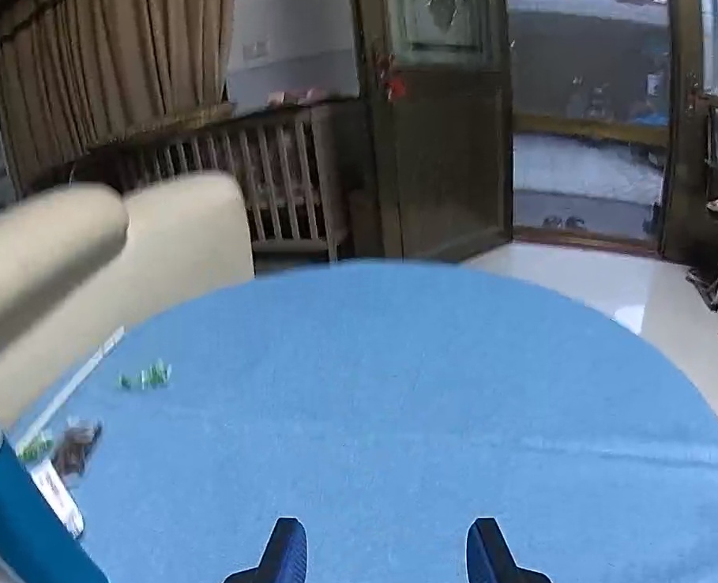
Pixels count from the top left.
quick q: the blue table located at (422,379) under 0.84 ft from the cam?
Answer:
No
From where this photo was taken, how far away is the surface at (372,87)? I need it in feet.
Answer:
Approximately 6 ft
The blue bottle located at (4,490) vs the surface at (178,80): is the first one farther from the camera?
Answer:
No
